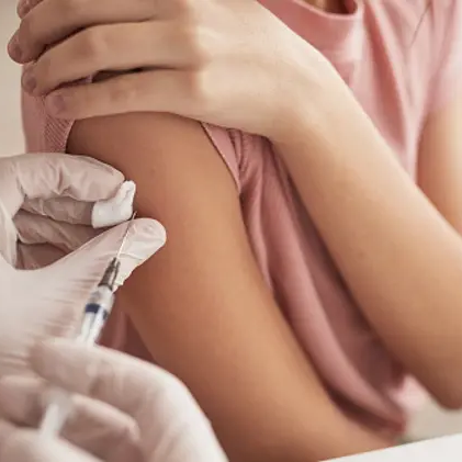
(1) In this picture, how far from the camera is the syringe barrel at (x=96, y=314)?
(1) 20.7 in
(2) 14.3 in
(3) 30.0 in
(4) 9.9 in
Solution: (1)
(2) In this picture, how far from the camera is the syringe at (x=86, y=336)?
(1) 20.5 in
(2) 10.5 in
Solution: (1)
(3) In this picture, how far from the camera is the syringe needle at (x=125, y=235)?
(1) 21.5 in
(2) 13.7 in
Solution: (1)
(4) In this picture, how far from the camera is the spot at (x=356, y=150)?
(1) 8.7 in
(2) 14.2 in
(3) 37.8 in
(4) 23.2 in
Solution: (4)
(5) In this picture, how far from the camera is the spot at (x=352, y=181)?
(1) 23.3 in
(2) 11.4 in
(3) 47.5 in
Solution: (1)
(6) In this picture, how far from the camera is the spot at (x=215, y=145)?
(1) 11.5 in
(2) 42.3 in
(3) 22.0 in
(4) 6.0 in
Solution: (3)
